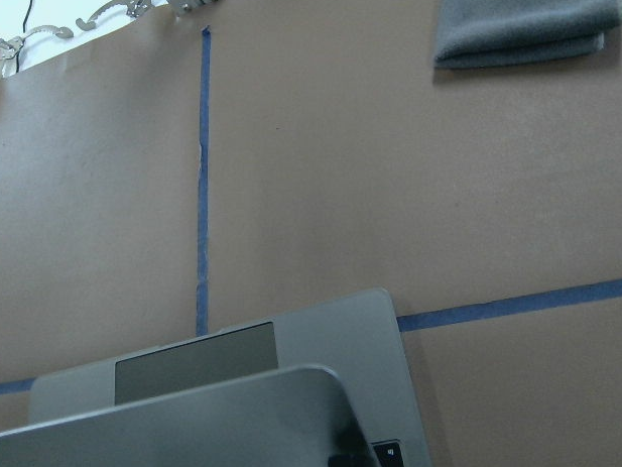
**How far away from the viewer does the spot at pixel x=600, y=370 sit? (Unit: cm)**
About 25.6 cm

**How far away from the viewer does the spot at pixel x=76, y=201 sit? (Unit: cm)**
About 46.4 cm

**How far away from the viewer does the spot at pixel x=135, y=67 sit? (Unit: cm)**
About 51.4 cm

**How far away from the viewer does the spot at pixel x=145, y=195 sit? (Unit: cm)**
About 43.3 cm

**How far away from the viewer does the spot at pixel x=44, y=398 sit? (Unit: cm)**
About 37.2 cm

